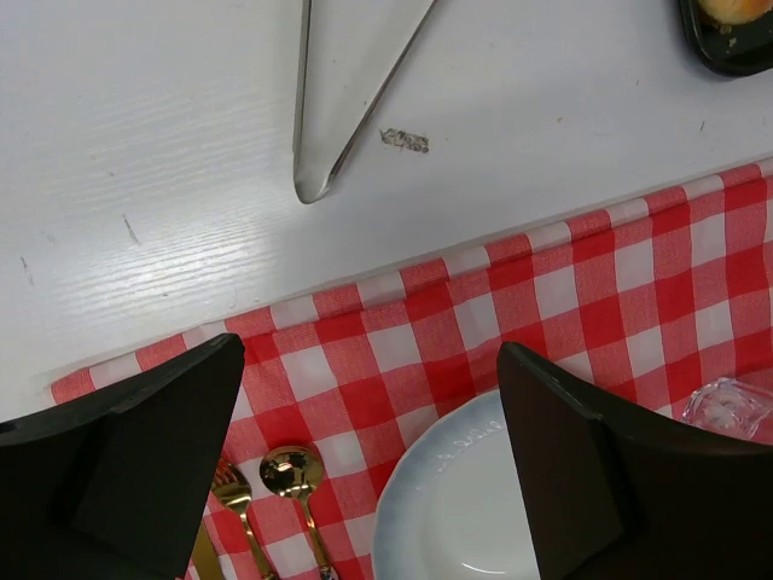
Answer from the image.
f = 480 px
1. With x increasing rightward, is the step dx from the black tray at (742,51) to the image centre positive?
no
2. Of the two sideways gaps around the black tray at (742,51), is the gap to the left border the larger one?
yes
